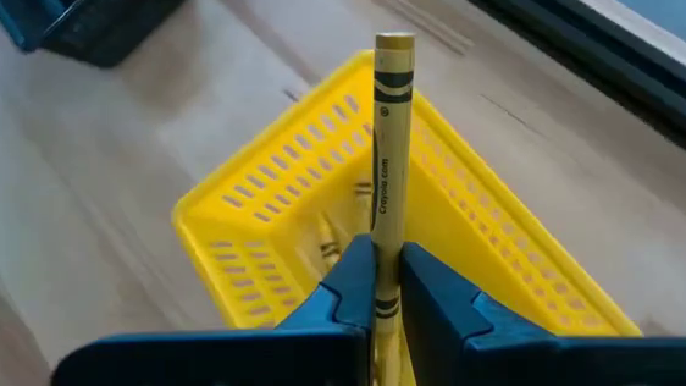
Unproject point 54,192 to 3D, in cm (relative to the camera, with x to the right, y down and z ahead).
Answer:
(-18.8, 0.0, 26.4)

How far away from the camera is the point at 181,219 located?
16.9 cm

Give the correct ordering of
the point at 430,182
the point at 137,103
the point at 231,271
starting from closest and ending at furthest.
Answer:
the point at 231,271, the point at 430,182, the point at 137,103

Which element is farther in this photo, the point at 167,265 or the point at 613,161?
the point at 167,265

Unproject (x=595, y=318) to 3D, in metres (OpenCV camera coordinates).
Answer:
(0.085, 0.042, 0.129)

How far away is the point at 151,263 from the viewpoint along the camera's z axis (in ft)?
0.768

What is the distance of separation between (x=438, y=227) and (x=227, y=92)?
152 mm

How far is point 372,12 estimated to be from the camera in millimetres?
232

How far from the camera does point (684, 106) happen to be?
0.166 m

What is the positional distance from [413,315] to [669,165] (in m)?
0.168

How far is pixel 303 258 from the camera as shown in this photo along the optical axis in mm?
207

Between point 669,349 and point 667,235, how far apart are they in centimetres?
17.8

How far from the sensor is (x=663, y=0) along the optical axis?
7.68 inches

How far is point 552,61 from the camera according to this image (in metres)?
0.199

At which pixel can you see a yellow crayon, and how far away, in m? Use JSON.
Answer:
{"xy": [388, 152], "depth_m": 0.090}

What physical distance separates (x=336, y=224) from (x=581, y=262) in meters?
0.118

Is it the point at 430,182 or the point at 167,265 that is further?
the point at 167,265

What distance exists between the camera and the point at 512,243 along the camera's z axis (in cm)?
15.6
